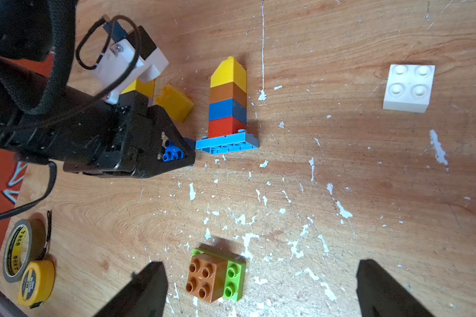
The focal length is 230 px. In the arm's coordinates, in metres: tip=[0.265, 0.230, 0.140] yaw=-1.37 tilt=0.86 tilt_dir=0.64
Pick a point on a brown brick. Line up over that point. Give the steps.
Brown brick: at (205, 277)
Spot straight below the gripper: (324, 243)
Offset right in the image ≈ -0.106 m
Offset up in the image ≈ -0.031 m
Image right, in the arm's axes = (cos(yaw), sin(yaw)) = (cos(-1.37), sin(-1.37)) = (0.199, -0.980)
Image up, in the arm's axes = (-sin(yaw), cos(yaw)) = (0.980, 0.199)
Move = offset right · image right + offset up · image up = -0.106 · (0.199, -0.980) + (-0.031) · (0.980, 0.199) = (-0.051, 0.098) m
Goal = tip + move = (0.265, 0.230) + (-0.051, 0.098) = (0.214, 0.328) m
Length of the move = √((-0.051)² + 0.098²) = 0.110 m
Already lined up (within 0.02 m)? 0.110 ≥ 0.02, so no
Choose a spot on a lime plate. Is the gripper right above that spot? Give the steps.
Lime plate: at (234, 279)
Spot straight below the gripper: (324, 243)
Offset right in the image ≈ -0.088 m
Offset up in the image ≈ -0.034 m
Image right, in the arm's axes = (cos(yaw), sin(yaw)) = (cos(-1.37), sin(-1.37)) = (0.199, -0.980)
Image up, in the arm's axes = (-sin(yaw), cos(yaw)) = (0.980, 0.199)
Move = offset right · image right + offset up · image up = -0.088 · (0.199, -0.980) + (-0.034) · (0.980, 0.199) = (-0.051, 0.079) m
Goal = tip + move = (0.265, 0.230) + (-0.051, 0.079) = (0.214, 0.309) m
Length of the move = √((-0.051)² + 0.079²) = 0.094 m
Lined up (within 0.02 m)? 0.094 ≥ 0.02, so no
